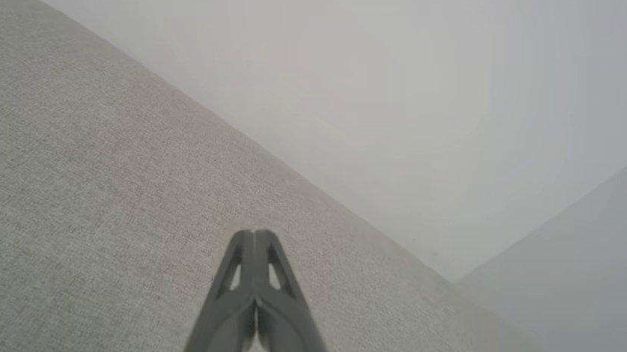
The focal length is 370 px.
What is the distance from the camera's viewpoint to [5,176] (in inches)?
7.05

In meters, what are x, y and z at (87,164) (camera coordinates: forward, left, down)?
(0.221, 0.145, -0.008)

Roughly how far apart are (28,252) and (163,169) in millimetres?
113

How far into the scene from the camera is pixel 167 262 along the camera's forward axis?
21.1 centimetres

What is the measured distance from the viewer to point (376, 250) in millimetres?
387

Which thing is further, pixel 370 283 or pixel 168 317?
pixel 370 283

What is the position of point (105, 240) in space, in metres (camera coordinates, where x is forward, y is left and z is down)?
(0.193, 0.116, 0.036)

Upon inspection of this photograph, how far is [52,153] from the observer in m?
0.208

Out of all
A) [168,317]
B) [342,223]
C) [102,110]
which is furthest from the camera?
[342,223]

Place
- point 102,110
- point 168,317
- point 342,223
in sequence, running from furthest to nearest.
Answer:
1. point 342,223
2. point 102,110
3. point 168,317

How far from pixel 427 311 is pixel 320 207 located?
0.468ft

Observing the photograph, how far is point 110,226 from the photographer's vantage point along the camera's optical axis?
0.201m

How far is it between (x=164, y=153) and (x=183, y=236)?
0.079 metres

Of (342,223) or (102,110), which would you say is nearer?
(102,110)

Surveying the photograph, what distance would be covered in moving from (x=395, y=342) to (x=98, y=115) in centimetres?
28.9

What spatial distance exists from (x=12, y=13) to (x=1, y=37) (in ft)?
0.181

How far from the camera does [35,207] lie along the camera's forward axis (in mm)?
179

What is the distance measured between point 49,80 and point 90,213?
0.131m

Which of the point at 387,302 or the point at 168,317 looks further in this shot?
the point at 387,302

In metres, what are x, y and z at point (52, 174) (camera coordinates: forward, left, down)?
(0.199, 0.154, -0.001)

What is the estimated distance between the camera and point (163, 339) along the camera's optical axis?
0.181 metres

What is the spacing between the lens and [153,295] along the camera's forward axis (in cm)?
19.2

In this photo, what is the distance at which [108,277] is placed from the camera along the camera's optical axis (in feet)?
0.595
